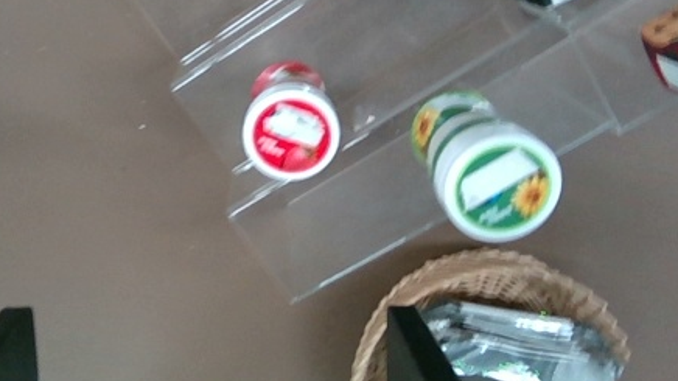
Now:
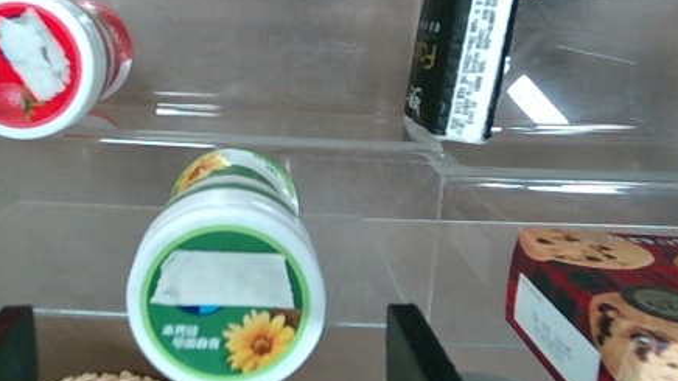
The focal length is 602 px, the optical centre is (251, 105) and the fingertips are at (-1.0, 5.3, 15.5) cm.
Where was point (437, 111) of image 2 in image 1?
out of view
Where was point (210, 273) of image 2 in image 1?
[486, 179]
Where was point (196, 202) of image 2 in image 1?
[453, 151]
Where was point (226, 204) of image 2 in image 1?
[469, 143]
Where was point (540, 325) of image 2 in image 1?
out of view
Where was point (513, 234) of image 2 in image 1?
[637, 31]
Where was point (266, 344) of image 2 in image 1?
[537, 192]
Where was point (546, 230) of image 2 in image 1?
[658, 16]
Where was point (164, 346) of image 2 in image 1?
[484, 226]
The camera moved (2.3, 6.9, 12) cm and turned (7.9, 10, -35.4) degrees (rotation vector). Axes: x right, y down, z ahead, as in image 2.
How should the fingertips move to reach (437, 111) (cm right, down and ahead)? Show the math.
In image 1: out of view, so can't triangulate
Depth ≈ 25.3 cm
Right of the camera = (x − centre x) × depth ÷ focal length = (437 − 251) × 25.3 ÷ 602 = 7.8 cm
Down from the camera = (y − centre y) × depth ÷ focal length = (111 − 105) × 25.3 ÷ 602 = 0.3 cm
From the fingertips = (right, down, depth) − fingertips = (7.8, 0.3, 25.3) − (-1.0, 5.3, 15.5) = (8.8, -5.0, 9.8) cm
Between the fingers? no
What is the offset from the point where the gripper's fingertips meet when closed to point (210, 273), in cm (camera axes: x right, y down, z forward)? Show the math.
In image 1: (486, 179)
Lens distortion: small
Without the rotation = (486, 179) rotated by (-7.9, -10, 35.4) degrees = (275, 348)
Parallax in y = 348 − 273 = 75 px
Pixels from centre = 348 − 105 = 243 px
Depth = (focal length × move down − pixels from centre × move ahead) ÷ parallax = (602 × 6.9 − 243 × 12) ÷ 75 = (4153.8 − 2916) ÷ 75 = 1237.8 ÷ 75 = 16.5 cm
Right of the camera = (x − centre x) × depth ÷ focal length = (210 − 251) × 16.5 ÷ 602 = -1.1 cm
Down from the camera = (y − centre y) × depth ÷ focal length = (273 − 105) × 16.5 ÷ 602 = 4.6 cm
From the fingertips = (right, down, depth) − fingertips = (-1.1, 4.6, 16.5) − (-1.0, 5.3, 15.5) = (-0.1, -0.7, 1.0) cm
Between the fingers? maybe
